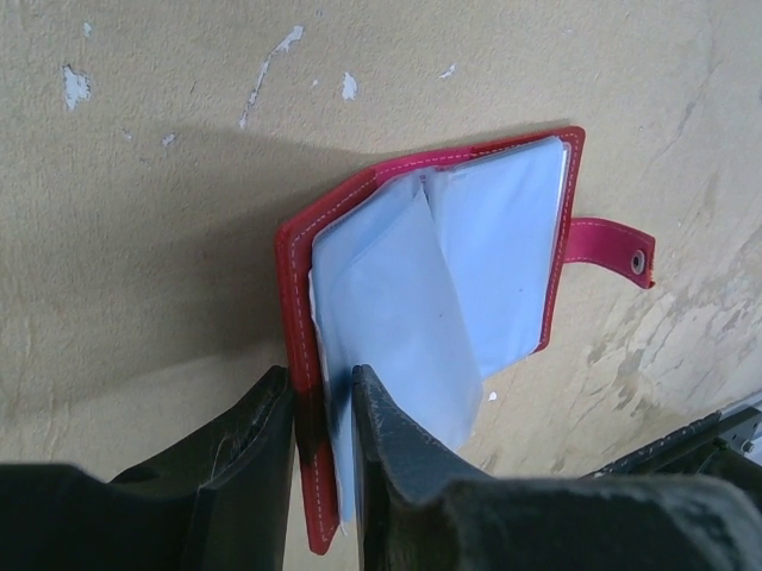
Is the red card holder at pixel (597,240) positioned to the left or right of the gripper in this frame? Answer: Right
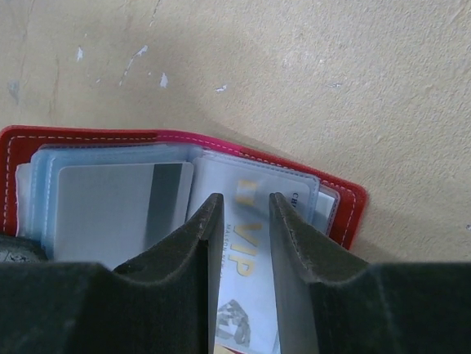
Is the red card holder at pixel (23,139) positioned to the left or right of the gripper in this frame? Answer: Left
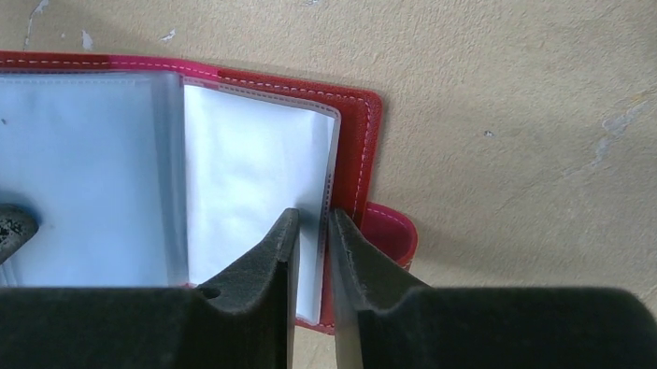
Is the red cover at pixel (388,229) positioned to the left or right of the gripper in this frame? Answer: Right
